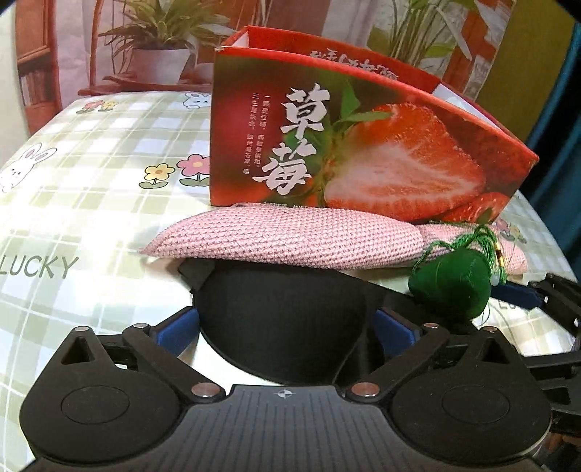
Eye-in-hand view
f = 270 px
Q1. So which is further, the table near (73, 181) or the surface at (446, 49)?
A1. surface at (446, 49)

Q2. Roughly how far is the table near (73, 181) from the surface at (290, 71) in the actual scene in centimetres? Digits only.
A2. 23.2

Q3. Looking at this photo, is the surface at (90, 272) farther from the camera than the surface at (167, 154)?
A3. no

